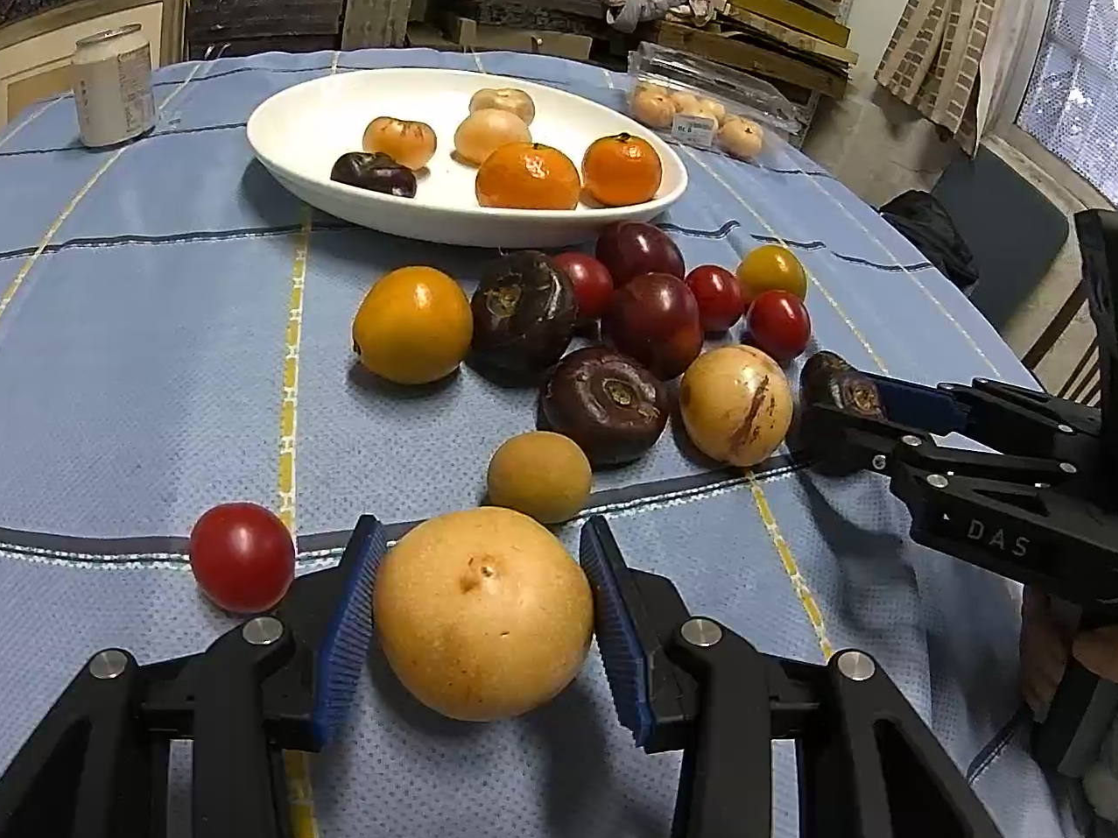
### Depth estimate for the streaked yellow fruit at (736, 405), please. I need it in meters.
0.165 m

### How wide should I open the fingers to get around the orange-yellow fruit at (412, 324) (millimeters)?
39 mm

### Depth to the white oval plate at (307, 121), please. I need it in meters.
0.300 m

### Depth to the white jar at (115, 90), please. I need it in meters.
0.274 m

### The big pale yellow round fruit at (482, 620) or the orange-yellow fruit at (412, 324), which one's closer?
the big pale yellow round fruit

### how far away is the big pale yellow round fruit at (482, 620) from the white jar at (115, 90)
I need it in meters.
0.414 m

